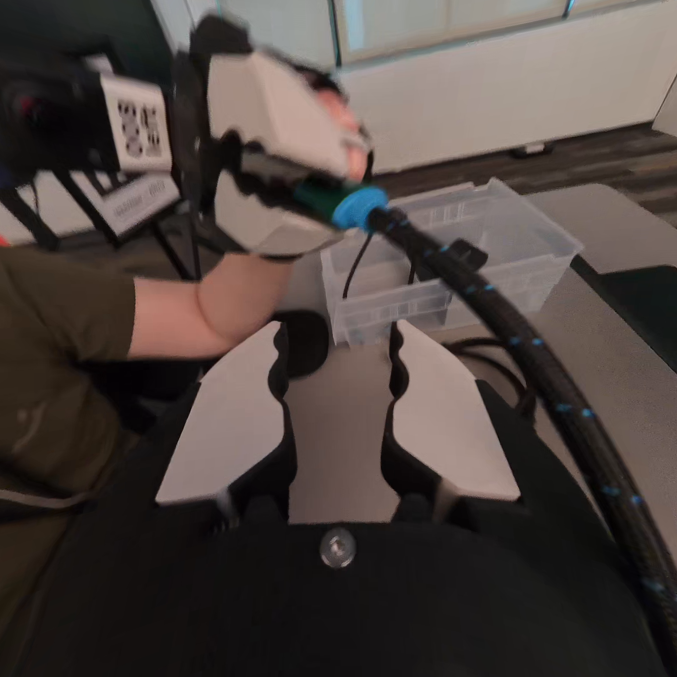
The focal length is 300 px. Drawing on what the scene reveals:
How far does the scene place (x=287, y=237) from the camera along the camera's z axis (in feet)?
0.36

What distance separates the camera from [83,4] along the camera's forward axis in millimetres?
888

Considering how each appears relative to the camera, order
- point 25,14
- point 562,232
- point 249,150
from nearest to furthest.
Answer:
point 249,150 → point 562,232 → point 25,14

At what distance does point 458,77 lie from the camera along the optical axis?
85.68 inches

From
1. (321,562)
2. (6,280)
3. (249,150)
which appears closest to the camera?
(321,562)

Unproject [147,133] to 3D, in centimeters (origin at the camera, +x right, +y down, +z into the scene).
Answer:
(-10.6, -11.4, 16.8)

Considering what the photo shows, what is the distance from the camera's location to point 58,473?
32.1 centimetres

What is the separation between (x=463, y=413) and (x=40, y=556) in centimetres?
42.4

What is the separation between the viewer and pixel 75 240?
2627mm

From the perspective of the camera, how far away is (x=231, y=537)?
2.02 inches

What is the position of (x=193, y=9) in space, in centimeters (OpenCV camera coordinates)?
(-90.5, -206.5, 188.6)

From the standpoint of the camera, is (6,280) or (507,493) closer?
(507,493)

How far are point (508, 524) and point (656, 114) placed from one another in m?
3.87

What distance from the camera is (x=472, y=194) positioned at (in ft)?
1.55

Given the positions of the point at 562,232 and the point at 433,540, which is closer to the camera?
the point at 433,540

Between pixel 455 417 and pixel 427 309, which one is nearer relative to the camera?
pixel 455 417

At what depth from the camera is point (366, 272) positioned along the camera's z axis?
52.4 centimetres

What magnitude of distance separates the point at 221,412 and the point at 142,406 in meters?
0.60

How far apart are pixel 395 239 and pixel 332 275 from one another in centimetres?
40.8

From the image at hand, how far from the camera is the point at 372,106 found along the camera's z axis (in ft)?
7.51

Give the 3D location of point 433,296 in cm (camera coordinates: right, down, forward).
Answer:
(11.2, -5.0, 35.0)

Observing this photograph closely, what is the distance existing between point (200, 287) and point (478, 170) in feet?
9.10

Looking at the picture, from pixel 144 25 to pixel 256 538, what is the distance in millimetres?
1438
